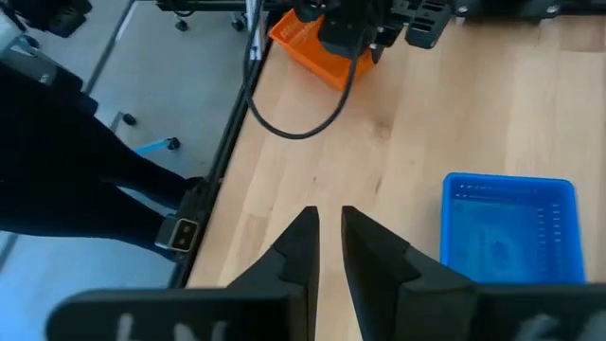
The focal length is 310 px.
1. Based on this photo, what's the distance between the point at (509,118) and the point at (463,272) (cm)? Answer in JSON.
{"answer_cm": 20.6}
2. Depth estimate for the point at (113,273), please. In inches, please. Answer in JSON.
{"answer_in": 54.5}
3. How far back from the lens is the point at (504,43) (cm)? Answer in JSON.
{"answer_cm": 42.8}
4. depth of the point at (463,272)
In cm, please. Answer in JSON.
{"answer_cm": 34.8}
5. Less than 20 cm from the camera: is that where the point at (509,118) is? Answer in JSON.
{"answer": false}
